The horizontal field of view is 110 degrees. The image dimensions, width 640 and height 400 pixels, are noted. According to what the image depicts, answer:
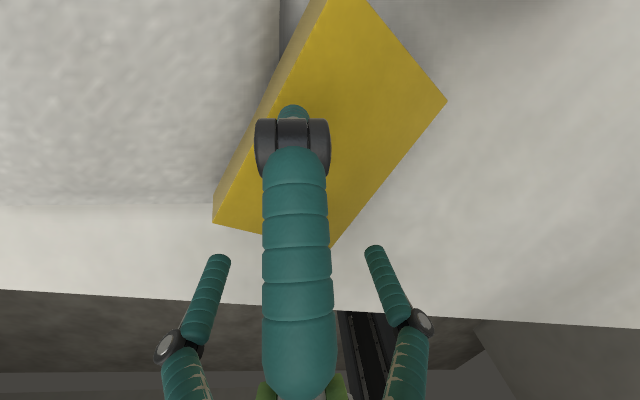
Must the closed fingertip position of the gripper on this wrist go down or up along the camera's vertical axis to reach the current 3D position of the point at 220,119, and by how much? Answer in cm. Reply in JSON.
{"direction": "up", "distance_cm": 5.7}

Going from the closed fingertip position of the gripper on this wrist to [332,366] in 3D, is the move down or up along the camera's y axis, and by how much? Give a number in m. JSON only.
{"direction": "down", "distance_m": 0.016}

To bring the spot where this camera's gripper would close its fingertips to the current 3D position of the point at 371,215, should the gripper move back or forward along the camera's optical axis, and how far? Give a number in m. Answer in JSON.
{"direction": "forward", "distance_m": 0.083}

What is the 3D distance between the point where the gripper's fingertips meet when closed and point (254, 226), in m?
0.029

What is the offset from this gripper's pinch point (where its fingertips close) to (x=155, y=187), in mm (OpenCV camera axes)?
(-97, -21, 18)

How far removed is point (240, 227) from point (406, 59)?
12.9cm

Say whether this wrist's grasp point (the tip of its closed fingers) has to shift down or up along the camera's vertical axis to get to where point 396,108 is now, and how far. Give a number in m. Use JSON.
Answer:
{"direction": "up", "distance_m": 0.064}

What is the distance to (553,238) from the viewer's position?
0.263 m

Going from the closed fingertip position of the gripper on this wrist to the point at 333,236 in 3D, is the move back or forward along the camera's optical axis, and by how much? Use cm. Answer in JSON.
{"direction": "forward", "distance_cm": 3.8}

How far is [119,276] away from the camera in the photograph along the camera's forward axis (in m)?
0.228

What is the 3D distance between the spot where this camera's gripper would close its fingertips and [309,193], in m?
0.091

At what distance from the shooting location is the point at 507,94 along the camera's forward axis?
0.161m

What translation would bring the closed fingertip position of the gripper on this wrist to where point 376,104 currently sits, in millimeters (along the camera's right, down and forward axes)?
(43, -64, -10)

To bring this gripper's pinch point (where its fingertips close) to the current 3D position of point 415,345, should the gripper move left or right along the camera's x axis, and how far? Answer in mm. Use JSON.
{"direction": "right", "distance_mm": 55}

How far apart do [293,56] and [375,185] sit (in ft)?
0.300

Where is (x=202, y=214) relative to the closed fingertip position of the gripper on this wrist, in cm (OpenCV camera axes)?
(-8.9, 0.0, 6.3)

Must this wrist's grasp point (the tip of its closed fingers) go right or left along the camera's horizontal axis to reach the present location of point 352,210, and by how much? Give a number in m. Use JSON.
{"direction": "right", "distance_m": 0.036}

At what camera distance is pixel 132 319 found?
1.700 meters

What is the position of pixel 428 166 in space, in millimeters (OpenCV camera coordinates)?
(91, -28, 189)

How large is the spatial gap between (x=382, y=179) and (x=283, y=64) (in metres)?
0.091
